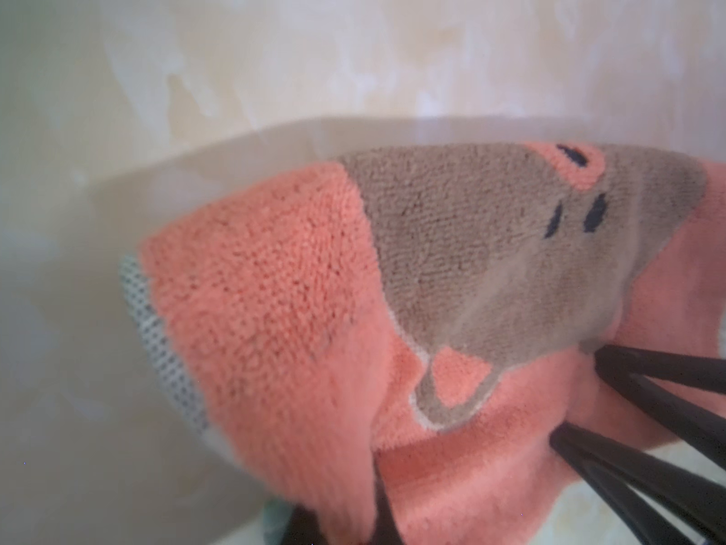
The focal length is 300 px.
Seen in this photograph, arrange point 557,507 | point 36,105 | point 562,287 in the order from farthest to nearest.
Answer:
point 557,507
point 562,287
point 36,105

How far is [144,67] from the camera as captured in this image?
66mm

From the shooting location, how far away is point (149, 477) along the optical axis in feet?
0.251

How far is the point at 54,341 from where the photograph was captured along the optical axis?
64 millimetres

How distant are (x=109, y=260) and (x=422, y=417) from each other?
98 mm

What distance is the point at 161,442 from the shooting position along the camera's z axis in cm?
7.7

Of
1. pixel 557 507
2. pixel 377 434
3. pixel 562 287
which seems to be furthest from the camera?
pixel 557 507

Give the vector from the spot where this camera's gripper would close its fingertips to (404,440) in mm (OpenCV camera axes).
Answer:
(22, 1, 8)

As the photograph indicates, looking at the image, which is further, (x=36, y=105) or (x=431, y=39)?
(x=431, y=39)

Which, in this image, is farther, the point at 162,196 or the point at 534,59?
the point at 534,59

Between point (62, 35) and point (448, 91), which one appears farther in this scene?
point (448, 91)

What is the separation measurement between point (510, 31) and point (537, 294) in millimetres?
89

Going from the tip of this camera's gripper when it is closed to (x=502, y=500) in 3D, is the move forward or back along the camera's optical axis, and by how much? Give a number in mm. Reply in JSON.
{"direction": "forward", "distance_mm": 23}

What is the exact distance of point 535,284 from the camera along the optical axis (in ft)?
0.356

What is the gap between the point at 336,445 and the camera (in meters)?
0.066

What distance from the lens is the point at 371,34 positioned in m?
0.090

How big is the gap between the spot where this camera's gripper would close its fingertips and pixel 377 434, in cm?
1.3

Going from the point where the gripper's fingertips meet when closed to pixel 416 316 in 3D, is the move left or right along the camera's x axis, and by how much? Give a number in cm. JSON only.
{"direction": "right", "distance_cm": 2.3}

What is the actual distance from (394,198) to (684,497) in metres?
0.122

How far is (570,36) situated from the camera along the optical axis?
0.128 m

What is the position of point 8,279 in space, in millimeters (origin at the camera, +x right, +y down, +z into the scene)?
(-77, 1, 60)

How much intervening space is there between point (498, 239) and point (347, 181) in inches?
1.88

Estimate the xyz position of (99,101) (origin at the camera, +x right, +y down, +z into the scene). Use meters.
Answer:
(-0.059, -0.036, 0.063)

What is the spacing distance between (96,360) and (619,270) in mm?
178

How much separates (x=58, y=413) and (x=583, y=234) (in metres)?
0.160

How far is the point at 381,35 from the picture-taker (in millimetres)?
92

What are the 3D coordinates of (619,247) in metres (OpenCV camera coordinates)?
(0.096, -0.009, 0.124)
